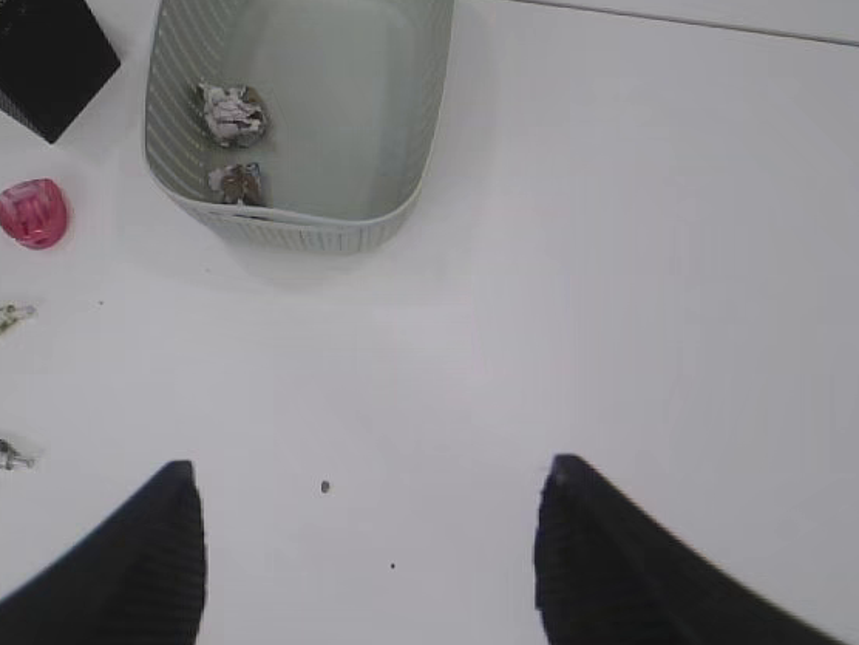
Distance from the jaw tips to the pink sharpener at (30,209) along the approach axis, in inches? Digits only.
14.0
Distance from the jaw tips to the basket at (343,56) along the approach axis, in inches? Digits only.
16.9
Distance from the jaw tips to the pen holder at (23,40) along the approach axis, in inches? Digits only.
13.7
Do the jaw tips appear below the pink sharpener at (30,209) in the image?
yes
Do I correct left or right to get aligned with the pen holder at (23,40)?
left
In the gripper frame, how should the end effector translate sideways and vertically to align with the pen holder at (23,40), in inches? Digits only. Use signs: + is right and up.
-7.1, 1.5
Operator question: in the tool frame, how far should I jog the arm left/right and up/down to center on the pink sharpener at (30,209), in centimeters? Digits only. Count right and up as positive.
-19.8, -5.8
